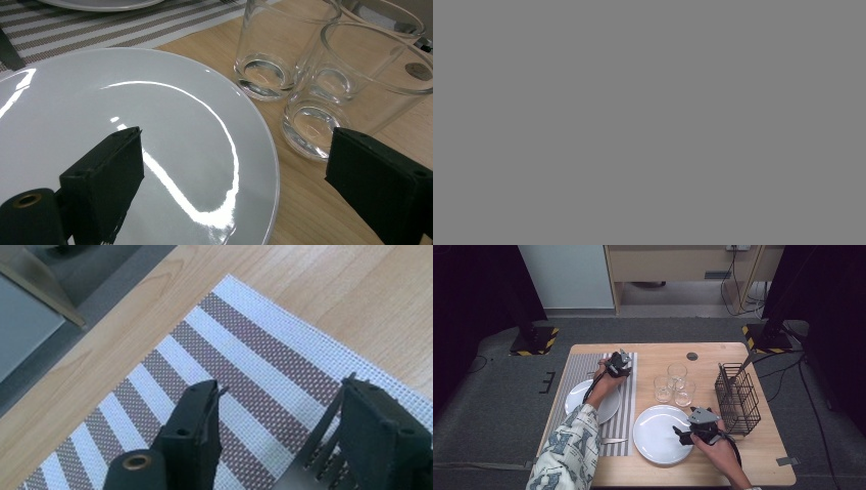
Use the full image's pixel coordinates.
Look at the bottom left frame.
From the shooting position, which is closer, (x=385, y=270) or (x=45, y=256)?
(x=385, y=270)

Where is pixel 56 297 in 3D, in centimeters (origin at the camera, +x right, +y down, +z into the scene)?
(-60.8, -26.6, 133.3)

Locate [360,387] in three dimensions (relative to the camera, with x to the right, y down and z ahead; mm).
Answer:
(40, 6, 88)

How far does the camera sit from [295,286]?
0.541 ft

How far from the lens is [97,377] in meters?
0.201

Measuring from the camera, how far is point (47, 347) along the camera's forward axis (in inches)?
51.18

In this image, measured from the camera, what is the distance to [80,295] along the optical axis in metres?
1.458

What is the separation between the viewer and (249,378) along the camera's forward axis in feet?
0.495

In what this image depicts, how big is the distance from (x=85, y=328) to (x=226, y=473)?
131.8 cm

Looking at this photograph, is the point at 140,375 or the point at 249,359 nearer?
the point at 249,359

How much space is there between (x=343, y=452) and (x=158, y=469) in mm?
76

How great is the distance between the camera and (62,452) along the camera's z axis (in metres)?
0.184

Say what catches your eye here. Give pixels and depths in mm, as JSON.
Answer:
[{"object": "placemat", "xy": [244, 365], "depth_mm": 155}]

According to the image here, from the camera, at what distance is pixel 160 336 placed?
0.631 feet

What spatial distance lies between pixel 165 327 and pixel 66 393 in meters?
0.073

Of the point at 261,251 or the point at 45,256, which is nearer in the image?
the point at 261,251

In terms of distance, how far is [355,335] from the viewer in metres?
0.137

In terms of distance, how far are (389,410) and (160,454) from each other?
0.179 feet
